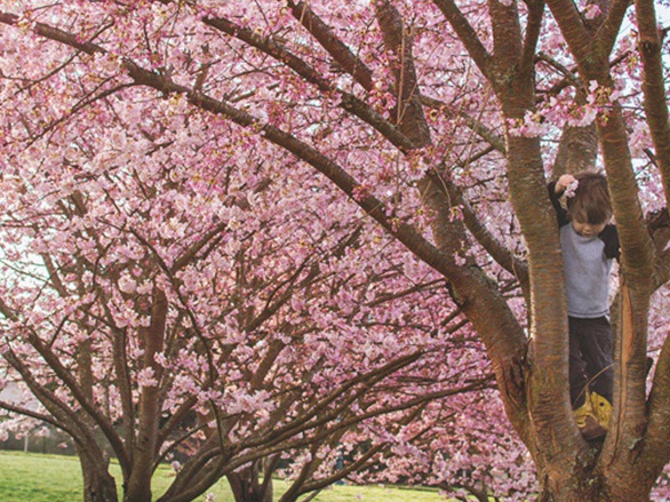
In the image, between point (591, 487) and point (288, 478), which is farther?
point (288, 478)

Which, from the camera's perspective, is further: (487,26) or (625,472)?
(487,26)

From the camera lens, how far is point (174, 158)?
686 cm

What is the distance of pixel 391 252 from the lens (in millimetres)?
8631

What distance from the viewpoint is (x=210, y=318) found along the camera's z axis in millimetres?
8152

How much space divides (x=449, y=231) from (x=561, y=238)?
642mm

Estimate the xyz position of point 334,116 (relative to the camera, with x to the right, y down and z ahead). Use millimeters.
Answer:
(-6, -1184, 7183)

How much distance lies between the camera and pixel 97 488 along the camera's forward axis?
826cm

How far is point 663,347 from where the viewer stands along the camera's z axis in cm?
421

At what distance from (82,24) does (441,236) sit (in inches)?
101

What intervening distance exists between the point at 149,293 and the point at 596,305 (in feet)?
14.7

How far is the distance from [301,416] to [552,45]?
4107 millimetres

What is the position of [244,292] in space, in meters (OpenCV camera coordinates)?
(-0.93, 0.42, 8.38)

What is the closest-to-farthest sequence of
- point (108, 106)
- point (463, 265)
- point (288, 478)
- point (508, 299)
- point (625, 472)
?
point (625, 472) → point (463, 265) → point (108, 106) → point (508, 299) → point (288, 478)

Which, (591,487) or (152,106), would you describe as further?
(152,106)

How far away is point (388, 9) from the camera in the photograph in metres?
5.32

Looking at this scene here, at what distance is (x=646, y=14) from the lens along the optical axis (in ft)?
10.4

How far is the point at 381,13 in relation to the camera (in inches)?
209

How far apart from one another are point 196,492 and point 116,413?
6203 mm

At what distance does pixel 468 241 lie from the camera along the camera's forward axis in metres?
4.95

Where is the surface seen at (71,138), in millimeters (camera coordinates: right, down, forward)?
(-2216, -942, 6801)

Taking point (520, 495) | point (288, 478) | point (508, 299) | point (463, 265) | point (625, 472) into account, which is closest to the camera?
point (625, 472)

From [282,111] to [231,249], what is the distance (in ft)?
9.49
